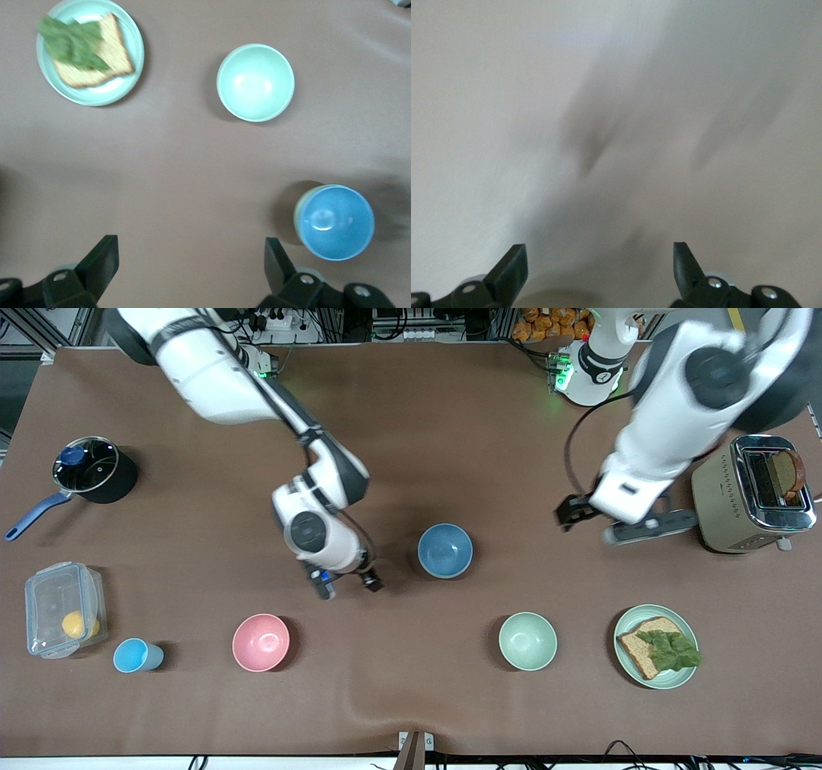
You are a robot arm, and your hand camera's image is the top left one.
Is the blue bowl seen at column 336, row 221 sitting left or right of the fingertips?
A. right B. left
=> A
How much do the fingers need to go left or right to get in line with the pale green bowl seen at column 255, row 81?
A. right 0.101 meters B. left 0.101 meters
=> A
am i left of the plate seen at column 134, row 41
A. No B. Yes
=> A
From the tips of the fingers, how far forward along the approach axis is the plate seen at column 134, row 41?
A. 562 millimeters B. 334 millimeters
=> B
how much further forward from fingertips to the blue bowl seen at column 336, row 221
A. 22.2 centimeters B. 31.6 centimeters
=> B
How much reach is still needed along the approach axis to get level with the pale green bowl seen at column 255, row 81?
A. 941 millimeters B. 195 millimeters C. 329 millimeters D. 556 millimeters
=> C
